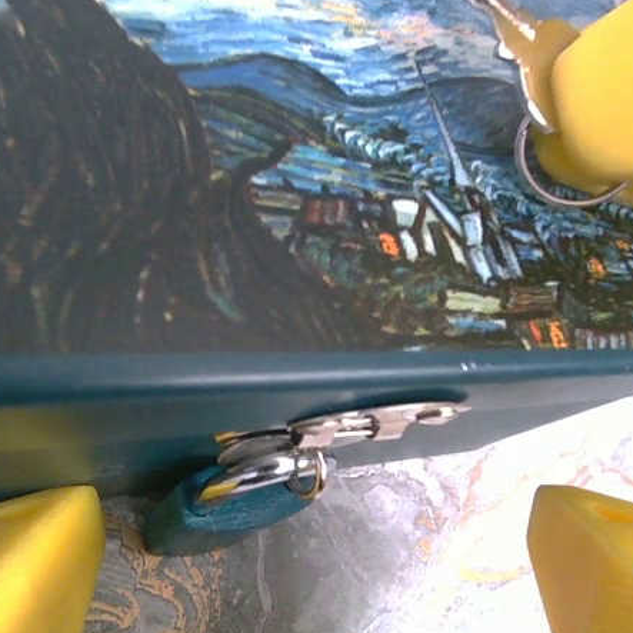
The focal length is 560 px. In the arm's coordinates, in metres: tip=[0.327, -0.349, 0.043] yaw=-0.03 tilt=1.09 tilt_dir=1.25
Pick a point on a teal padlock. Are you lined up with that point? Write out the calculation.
Teal padlock: at (222, 505)
Where the gripper would land if it went straight down: (244, 537)
Error right in the picture ≈ -0.017 m
Error up in the picture ≈ -0.002 m
Picture right, in the arm's axes = (cos(yaw), sin(yaw)) = (cos(-0.03), sin(-0.03)) = (1.000, -0.030)
Picture up, in the arm's axes = (-sin(yaw), cos(yaw)) = (0.030, 1.000)
Move = error right × picture right + error up × picture up = -0.017 × (1.000, -0.030) + (-0.002) × (0.030, 1.000) = (-0.017, -0.001) m
Goal = tip + move = (0.327, -0.349) + (-0.017, -0.001) = (0.310, -0.350) m
Distance to move = √((-0.017)² + (-0.001)²) = 0.017 m
Lined up (within 0.02 m)? 0.017 < 0.02, so yes
